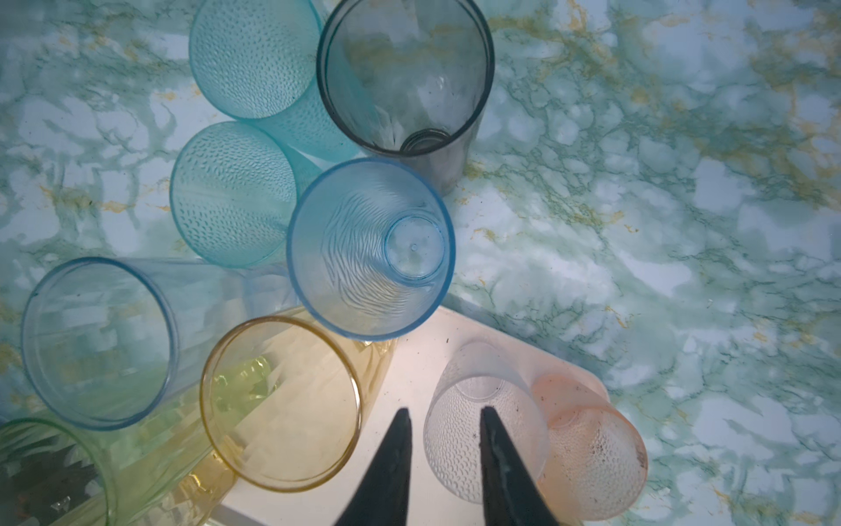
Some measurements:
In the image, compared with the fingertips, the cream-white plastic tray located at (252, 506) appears lower.
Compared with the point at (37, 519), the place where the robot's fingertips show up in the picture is higher.
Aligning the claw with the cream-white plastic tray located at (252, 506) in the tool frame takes 19.1 cm to the left and 25.7 cm down.
